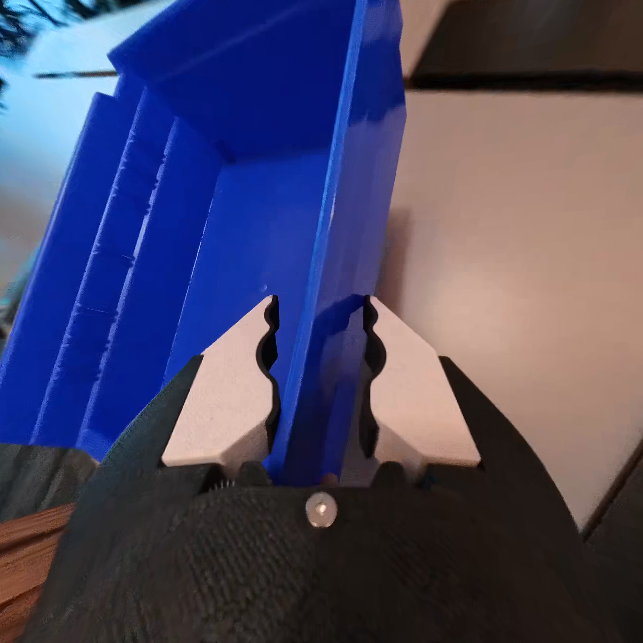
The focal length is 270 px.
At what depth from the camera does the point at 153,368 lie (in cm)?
24.1

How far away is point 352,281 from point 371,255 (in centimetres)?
3.4

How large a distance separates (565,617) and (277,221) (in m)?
0.240

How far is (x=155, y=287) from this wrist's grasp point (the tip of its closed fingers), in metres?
0.166

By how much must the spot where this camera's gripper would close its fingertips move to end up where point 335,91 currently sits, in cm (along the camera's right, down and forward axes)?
(0.9, -14.4, 3.3)

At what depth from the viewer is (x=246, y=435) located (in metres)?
0.066

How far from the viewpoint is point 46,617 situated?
41 millimetres

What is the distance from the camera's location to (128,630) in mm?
37

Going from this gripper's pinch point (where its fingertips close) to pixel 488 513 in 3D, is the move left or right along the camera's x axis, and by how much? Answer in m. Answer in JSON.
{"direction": "right", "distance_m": 0.033}

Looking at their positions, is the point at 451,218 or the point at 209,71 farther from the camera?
the point at 451,218

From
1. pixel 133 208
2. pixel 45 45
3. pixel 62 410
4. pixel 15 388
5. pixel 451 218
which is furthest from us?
pixel 45 45

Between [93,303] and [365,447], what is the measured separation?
0.225 meters

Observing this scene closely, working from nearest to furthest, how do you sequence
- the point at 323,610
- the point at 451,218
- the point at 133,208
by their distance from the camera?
the point at 323,610
the point at 133,208
the point at 451,218

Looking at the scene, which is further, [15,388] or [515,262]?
[515,262]

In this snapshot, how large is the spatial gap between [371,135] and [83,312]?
22.4cm

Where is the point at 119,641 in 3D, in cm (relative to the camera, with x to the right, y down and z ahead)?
(-2.7, 4.3, 3.6)

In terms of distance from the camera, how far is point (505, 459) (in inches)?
2.43

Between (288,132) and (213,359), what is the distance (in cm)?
21.8

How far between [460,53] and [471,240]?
0.677 ft

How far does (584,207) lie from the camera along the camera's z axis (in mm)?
203

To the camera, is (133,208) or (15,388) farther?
(133,208)

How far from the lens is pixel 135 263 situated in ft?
0.722

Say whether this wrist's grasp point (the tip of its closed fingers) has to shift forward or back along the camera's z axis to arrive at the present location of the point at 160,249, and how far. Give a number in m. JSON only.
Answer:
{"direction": "forward", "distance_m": 0.081}

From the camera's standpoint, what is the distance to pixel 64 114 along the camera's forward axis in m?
0.681

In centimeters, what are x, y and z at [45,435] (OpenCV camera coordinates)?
(-18.9, 7.8, 18.5)

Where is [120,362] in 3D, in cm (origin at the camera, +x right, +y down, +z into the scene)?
(-16.4, 3.3, 21.9)

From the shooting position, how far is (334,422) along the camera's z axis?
5.19 inches
